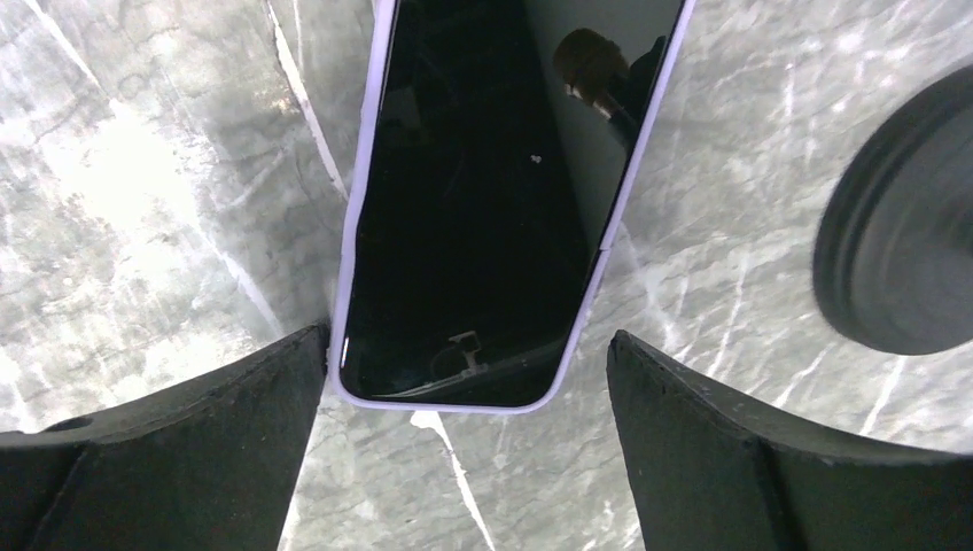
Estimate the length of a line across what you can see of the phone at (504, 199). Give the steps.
True size ~ 8.0 cm
Edges: (353, 178), (621, 216)
Size in pixels = sqrt((621 - 353)**2 + (216 - 178)**2) = 271 px
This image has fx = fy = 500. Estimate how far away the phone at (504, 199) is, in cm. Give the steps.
Distance from the camera = focal length * true size / size in pixels = 500 * 8.0 / 271 = 14.8 cm
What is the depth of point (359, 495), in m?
0.18
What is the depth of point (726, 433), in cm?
7.5
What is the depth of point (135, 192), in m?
0.12
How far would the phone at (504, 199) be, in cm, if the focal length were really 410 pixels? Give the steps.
Distance from the camera = focal length * true size / size in pixels = 410 * 8.0 / 271 = 12.1 cm
